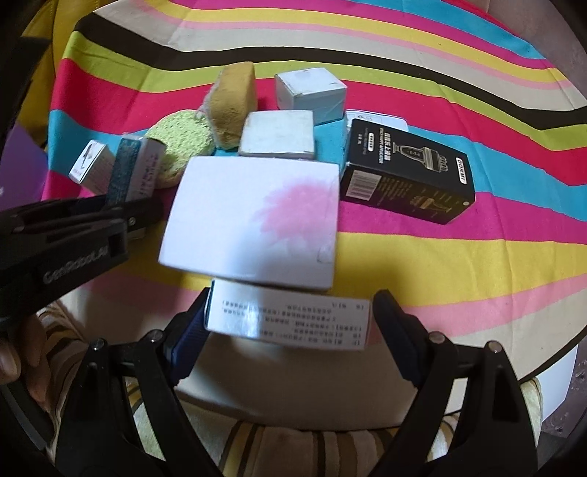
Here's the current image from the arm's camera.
### I'd like the distance from the camera to pixel (130, 215). Give it in centimeters. Reply in plain English.
The depth is 10.9 cm.

### What is the depth value of pixel (207, 97)? Give it in centimeters. Reply in plain English.
That's 13.0 cm.

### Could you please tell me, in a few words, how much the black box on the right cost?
Sorry, the photo can't show that.

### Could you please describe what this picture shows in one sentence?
A black two-jawed gripper reaches over a colourful striped cloth on which several small boxes and other small items are gathered.

### How far back from the lens is the white printed box at pixel (290, 318)? Give it in centimeters. Reply in plain English.
It's roughly 9.2 cm from the lens.

### Need depth of pixel (287, 240) from the camera. Give it in centimeters. Reply in plain English.
Pixel (287, 240) sits about 10.4 cm away.

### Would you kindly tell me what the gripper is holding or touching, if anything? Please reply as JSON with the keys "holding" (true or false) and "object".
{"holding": true, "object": "white rectangular item with rows of small printed text"}

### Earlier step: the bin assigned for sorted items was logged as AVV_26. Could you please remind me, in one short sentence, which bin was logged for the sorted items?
The logged bin was AVV_26.

